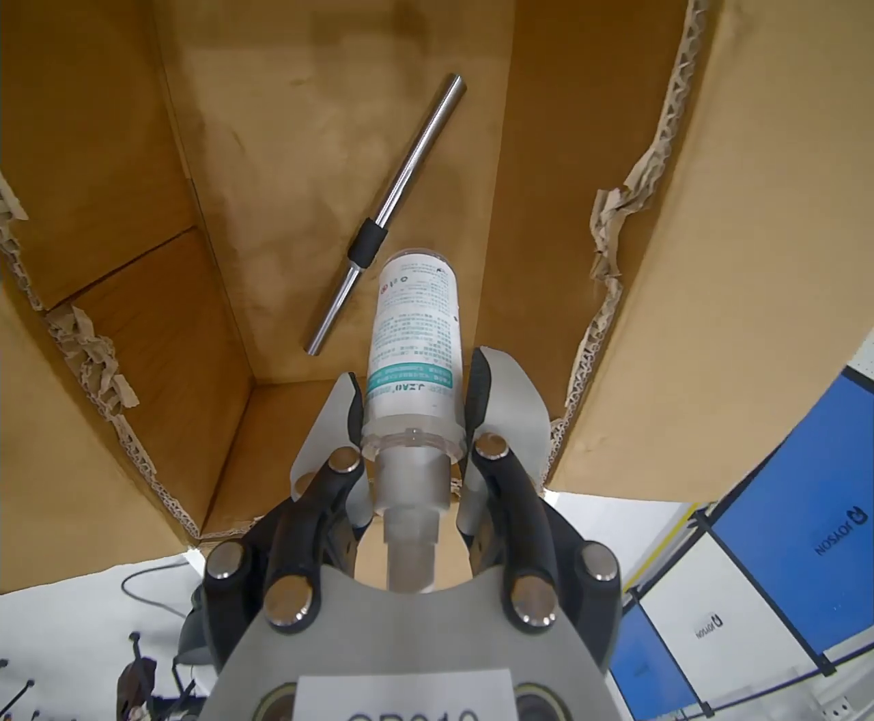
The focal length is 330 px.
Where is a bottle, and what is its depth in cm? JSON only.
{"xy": [413, 341], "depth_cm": 11.5}
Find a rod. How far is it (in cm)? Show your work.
Pixel: (403, 184)
Opposite edges: (307, 352), (458, 75)
Size in the image = √((458 - 307)² + (352 - 75)²) = 315 px
Real size ≈ 23.6 cm
Depth = focal length × real size / size in the image = 330 × 23.6 / 315 = 24.7 cm
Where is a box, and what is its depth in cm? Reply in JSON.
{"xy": [751, 205], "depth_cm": 11.6}
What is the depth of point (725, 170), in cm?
11.2
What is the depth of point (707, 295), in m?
0.139
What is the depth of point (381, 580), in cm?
23.3
